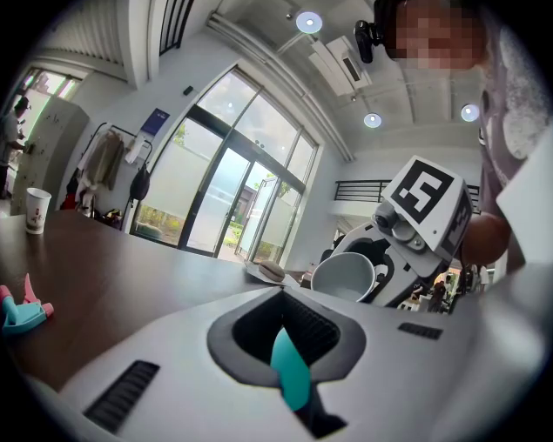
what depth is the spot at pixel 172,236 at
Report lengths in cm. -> Estimated at 212 centimeters.
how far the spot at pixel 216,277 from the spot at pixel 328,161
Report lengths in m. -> approx 4.81 meters
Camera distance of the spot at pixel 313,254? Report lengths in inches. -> 163 inches or so.
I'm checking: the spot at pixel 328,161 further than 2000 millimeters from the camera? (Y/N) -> Y
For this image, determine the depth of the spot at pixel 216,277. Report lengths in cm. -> About 40 centimeters from the camera.
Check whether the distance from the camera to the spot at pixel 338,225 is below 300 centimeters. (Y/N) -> N
